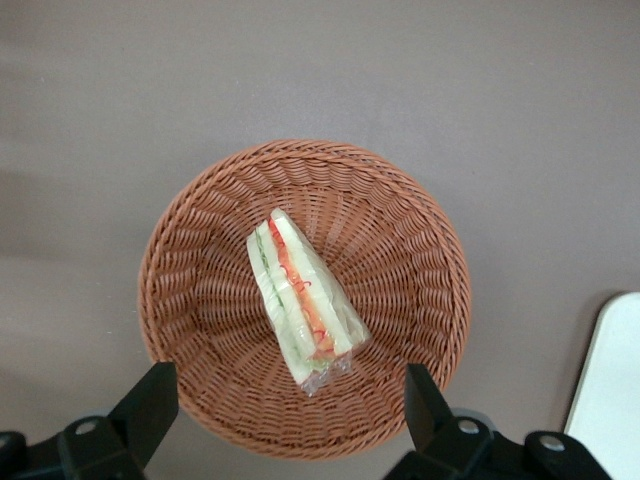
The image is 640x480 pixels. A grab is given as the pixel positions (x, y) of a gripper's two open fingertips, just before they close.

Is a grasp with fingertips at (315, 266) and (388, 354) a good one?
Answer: No

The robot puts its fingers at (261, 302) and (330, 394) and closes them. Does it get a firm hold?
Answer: Yes

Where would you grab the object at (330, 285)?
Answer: [[267, 347], [345, 281]]

